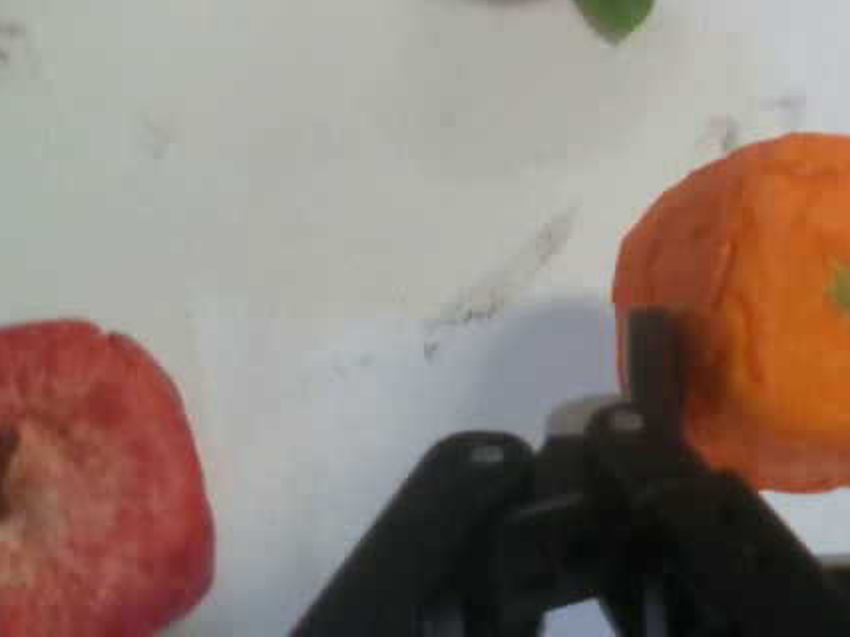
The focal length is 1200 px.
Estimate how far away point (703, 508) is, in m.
0.111
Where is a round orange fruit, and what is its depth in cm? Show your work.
Location: (809, 259)
Opposite edges: (795, 134), (795, 490)
Apparent size = 490 - 134 = 356 px
True size ≈ 5.4 cm
Distance = focal length · true size / apparent size = 1200 · 5.4 / 356 = 18.2 cm
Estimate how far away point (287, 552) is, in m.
0.271
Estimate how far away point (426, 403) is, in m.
0.286
